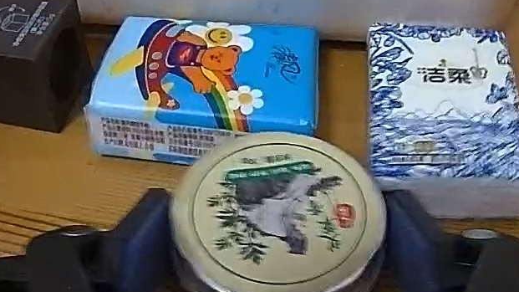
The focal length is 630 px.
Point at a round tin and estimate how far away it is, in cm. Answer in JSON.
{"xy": [275, 220], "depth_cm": 12.8}
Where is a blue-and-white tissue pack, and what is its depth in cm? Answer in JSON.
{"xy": [446, 115], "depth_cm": 17.0}
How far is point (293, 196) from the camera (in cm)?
13.3
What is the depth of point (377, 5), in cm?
19.3
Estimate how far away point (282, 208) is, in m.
0.13
